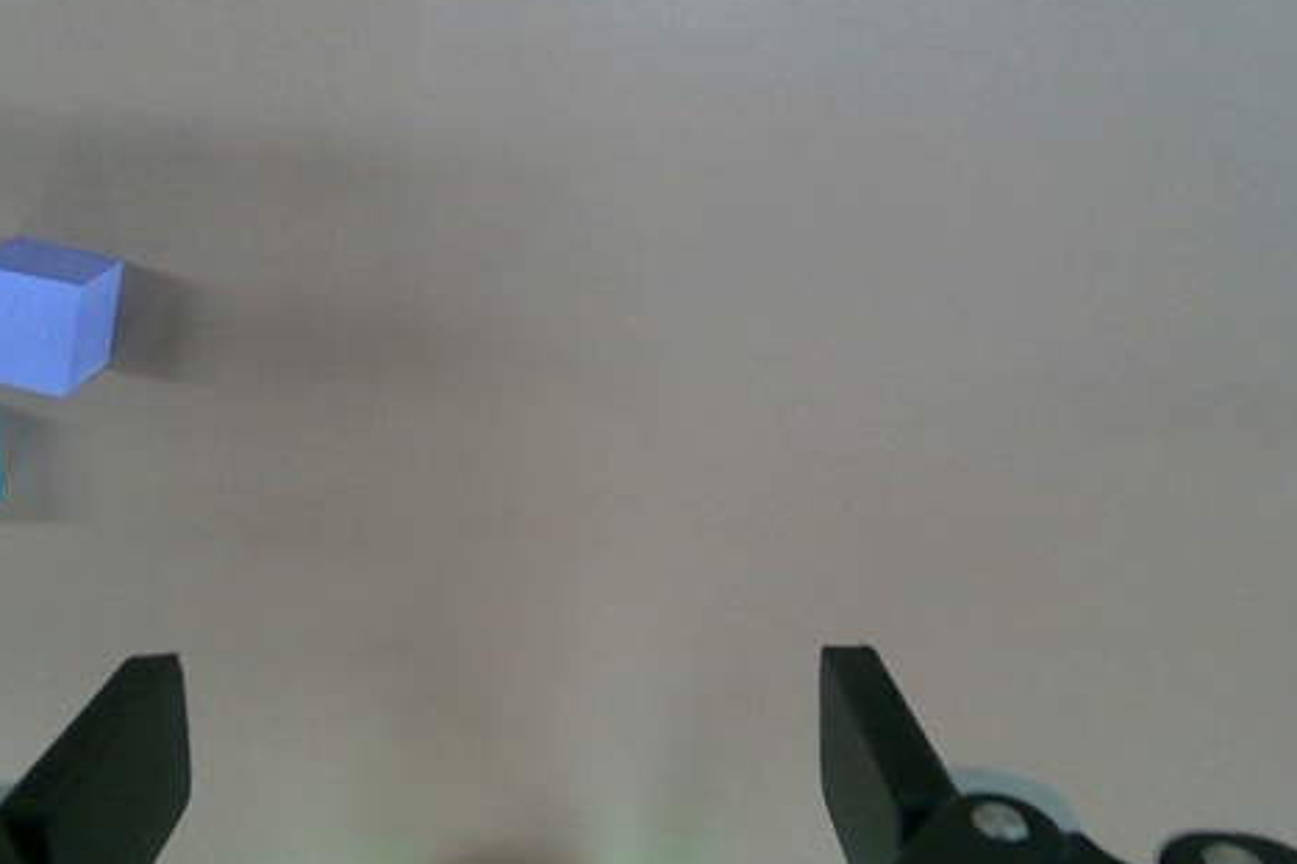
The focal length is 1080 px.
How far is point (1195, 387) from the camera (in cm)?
63.8
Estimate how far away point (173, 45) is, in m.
0.562
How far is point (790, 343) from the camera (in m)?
0.618
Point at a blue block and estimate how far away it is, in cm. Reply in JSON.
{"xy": [34, 306], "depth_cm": 53.1}
